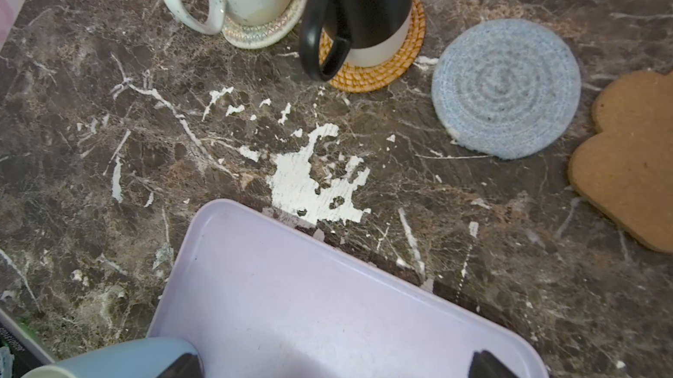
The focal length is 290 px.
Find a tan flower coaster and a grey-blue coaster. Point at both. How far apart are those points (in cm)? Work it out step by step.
Tan flower coaster: at (661, 171), depth ≈ 19.7 cm
Grey-blue coaster: at (506, 76), depth ≈ 22.9 cm
Offset in the image plane ≈ 11.3 cm
Depth offset = 22.9 - 19.7 = 3.2 cm
Distance = sqrt(offset in the image plane^2 + depth offset^2) = sqrt(11.3^2 + 3.2^2) = 11.7 cm
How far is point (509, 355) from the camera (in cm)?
20.6
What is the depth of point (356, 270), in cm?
24.1
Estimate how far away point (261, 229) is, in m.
0.267
